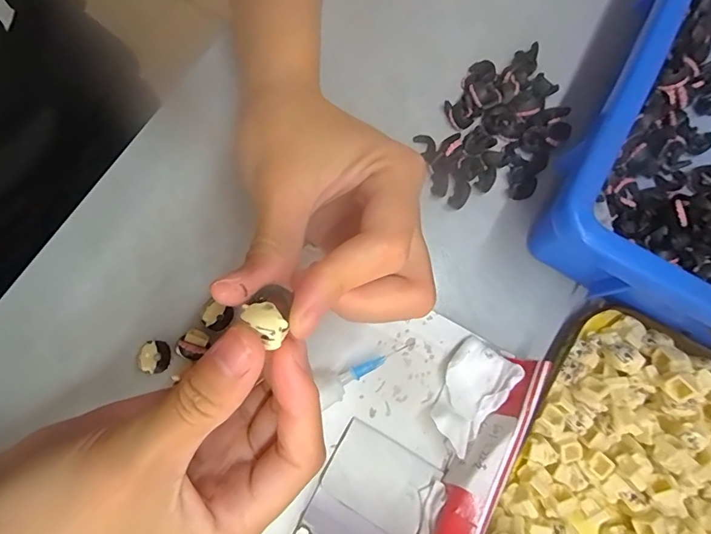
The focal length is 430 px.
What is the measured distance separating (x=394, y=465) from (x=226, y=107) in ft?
0.683

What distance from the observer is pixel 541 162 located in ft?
0.886

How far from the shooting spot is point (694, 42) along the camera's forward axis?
10.47 inches

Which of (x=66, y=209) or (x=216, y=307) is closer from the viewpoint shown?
(x=216, y=307)

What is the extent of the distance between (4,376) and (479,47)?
328mm

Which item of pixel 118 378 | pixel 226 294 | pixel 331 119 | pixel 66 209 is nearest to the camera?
pixel 226 294

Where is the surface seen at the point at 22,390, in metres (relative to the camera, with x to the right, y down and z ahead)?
(-0.165, 0.061, 0.200)

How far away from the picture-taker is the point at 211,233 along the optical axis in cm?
23.3

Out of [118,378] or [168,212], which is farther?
[168,212]

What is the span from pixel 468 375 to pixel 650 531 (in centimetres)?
10.3

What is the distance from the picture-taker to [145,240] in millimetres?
231

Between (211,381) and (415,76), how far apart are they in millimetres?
248

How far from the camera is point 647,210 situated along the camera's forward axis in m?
0.256

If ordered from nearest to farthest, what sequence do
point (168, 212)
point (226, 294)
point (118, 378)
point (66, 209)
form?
point (226, 294)
point (118, 378)
point (168, 212)
point (66, 209)

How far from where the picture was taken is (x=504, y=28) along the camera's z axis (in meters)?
0.292

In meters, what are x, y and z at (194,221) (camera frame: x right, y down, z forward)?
(-0.090, -0.025, 0.235)

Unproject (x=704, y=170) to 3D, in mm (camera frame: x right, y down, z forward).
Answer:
(201, -56, 273)

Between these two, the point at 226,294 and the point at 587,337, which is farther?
the point at 587,337

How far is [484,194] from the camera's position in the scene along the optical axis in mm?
262

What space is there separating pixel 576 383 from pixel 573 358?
0.014 meters

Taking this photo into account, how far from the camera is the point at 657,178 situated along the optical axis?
0.274 metres

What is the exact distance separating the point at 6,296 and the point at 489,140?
283 mm

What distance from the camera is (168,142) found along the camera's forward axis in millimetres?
238
